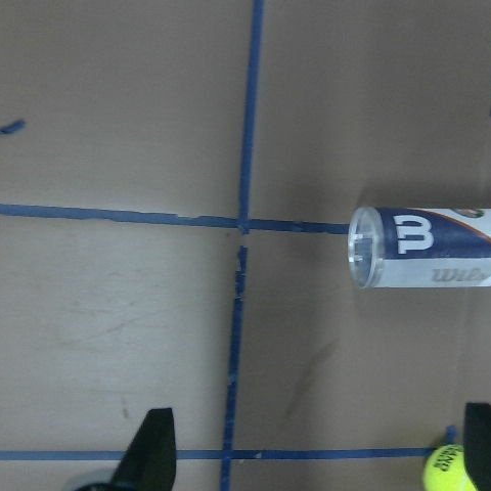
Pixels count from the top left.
the tennis ball at column 445, row 475 vert. offset from the gripper axis, wrist cam:
Down 20.1 centimetres
the tennis ball at column 445, row 475 lateral side vs the fingertips:
Right
